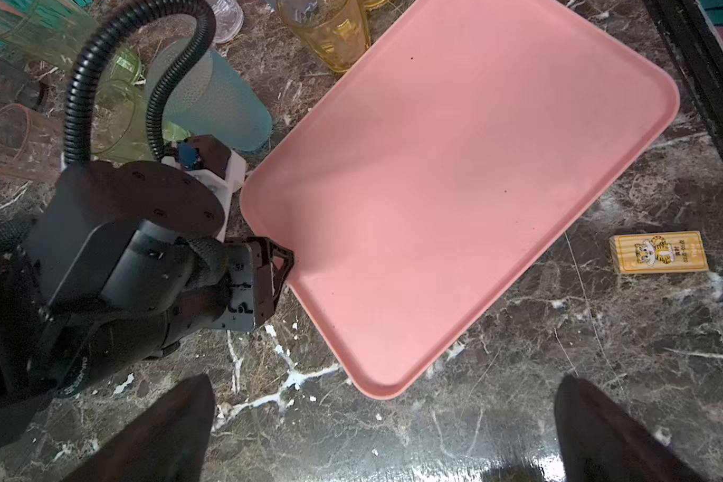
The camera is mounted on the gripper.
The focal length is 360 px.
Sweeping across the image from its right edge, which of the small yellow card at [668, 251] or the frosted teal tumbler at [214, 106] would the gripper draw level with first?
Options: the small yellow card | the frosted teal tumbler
the small yellow card
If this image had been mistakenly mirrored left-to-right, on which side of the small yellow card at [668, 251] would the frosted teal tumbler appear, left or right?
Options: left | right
right
